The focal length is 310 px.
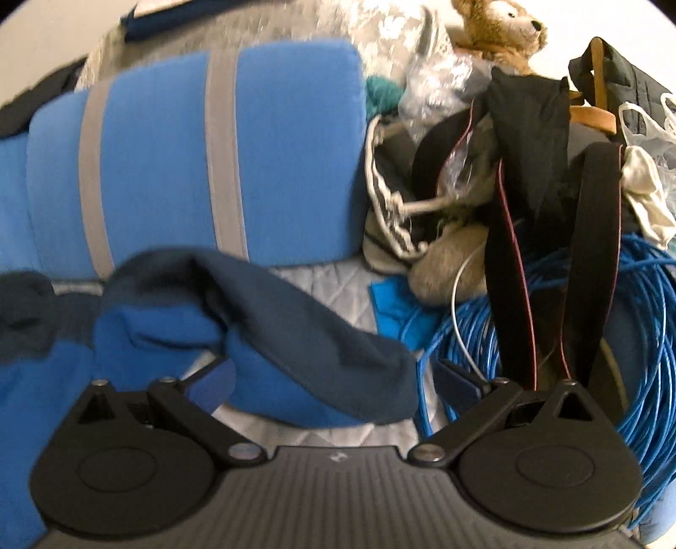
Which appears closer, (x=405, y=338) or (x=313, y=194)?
(x=405, y=338)

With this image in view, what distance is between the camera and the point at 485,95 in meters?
0.328

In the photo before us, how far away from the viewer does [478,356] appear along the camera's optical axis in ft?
1.012

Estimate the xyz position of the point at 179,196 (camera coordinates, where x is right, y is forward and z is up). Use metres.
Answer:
(-0.214, 0.384, 0.121)

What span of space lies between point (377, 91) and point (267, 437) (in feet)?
1.648

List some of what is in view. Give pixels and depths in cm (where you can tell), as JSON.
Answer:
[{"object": "white plastic bag", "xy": [650, 126]}, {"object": "fleece", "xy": [295, 350], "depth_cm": 26.9}]

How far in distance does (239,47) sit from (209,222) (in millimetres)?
277

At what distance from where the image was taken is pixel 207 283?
0.304m

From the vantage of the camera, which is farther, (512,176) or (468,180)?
(468,180)

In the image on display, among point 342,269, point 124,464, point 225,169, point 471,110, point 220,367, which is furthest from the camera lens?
point 342,269

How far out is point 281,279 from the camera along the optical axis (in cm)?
29.7

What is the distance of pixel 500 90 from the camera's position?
12.41 inches

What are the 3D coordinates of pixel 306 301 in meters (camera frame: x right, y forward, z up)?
(-0.026, 0.296, -0.017)

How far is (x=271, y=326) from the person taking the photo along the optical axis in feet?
0.874

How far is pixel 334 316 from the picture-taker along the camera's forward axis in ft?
0.984

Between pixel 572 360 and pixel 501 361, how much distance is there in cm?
7.8

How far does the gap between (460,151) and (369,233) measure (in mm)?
177

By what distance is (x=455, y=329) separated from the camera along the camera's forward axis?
320mm
